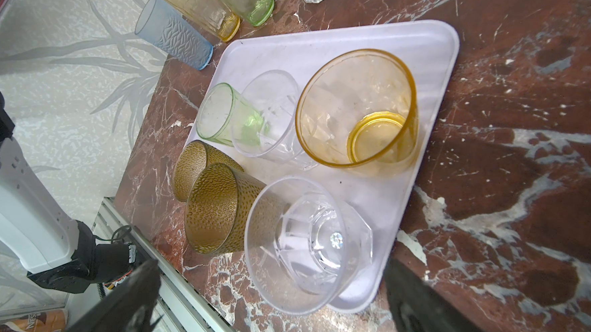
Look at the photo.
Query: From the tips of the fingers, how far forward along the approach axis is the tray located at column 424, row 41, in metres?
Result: 0.182 m or so.
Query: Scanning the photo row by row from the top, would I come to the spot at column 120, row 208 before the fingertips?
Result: Yes.
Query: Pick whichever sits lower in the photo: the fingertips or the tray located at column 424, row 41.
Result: The fingertips are lower in the photo.
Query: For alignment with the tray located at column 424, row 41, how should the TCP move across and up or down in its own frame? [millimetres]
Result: The gripper should go 152 mm to the right and 70 mm up.
